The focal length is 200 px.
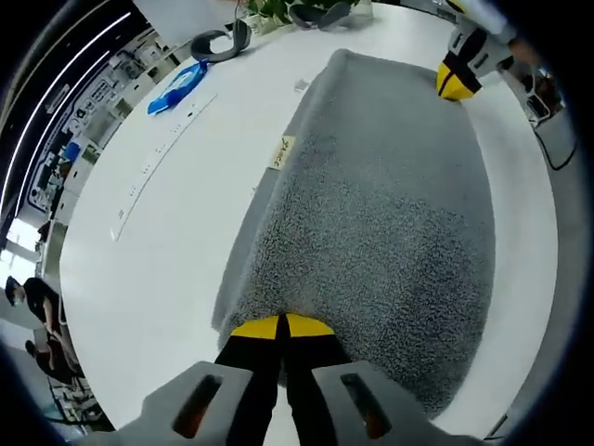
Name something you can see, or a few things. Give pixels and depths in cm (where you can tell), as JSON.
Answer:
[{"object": "dark headset", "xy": [215, 45]}, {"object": "grey towel", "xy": [380, 223], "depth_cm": 11.8}, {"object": "long white strip", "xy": [151, 164], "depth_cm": 24.4}, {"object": "small label", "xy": [281, 153], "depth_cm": 16.9}, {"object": "blue packet", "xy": [178, 85], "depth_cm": 30.6}, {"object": "white table", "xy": [158, 260], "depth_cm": 17.3}]

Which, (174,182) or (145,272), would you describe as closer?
(145,272)

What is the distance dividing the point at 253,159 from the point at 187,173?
0.090 m

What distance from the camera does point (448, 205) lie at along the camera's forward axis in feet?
0.356

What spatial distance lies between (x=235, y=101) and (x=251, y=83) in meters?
0.051

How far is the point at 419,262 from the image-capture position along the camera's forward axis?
0.103m

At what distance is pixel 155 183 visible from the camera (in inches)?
8.71

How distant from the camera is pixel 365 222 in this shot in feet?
0.396

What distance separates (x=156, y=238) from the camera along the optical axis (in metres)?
0.184

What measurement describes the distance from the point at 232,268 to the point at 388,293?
0.113m

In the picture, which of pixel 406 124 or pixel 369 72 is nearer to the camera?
pixel 406 124

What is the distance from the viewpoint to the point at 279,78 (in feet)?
0.761

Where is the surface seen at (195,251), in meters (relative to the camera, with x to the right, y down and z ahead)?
(-0.086, 0.023, 0.163)

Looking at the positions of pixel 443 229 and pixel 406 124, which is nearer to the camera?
pixel 443 229

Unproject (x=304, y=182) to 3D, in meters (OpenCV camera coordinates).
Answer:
(0.010, -0.031, 0.138)

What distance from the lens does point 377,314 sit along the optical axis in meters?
0.099

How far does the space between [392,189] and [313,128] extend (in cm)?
8.2

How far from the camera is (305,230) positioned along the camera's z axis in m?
0.128
